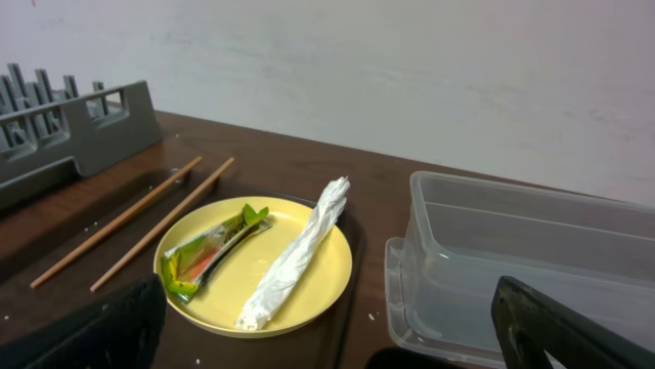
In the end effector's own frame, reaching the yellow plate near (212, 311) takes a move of 9.5 cm left, 14.2 cm down and 13.6 cm forward.
